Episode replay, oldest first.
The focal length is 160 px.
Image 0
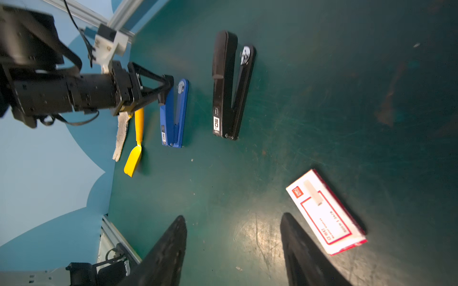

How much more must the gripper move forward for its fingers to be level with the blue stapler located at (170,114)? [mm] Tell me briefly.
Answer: Estimated 276 mm.
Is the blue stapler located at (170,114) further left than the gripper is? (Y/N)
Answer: Y
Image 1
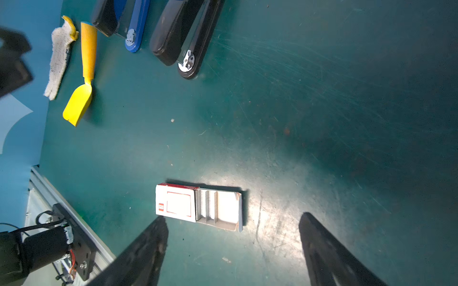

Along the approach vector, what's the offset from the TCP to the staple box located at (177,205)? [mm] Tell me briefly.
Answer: About 90 mm along the axis.
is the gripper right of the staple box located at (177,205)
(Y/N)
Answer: Y
